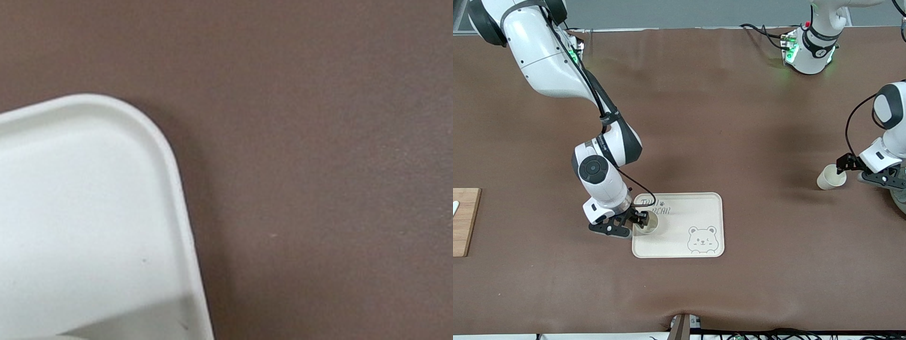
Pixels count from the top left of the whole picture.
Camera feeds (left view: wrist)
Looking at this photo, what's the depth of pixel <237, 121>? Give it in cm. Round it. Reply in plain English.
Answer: From the viewpoint of this photo, pixel <237, 121> is 20 cm away.
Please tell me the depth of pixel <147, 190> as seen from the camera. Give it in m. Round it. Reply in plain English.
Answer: Relative to the camera, pixel <147, 190> sits at a depth of 0.20 m.
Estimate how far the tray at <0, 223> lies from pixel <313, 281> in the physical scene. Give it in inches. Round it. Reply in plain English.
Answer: From pixel <313, 281> to the tray at <0, 223> it is 4 in.
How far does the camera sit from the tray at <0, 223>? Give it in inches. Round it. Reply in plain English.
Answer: In this image, the depth of the tray at <0, 223> is roughly 8 in.
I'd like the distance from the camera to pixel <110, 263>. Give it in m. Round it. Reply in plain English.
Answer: From the lens, pixel <110, 263> is about 0.20 m away.
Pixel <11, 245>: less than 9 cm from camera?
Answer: no
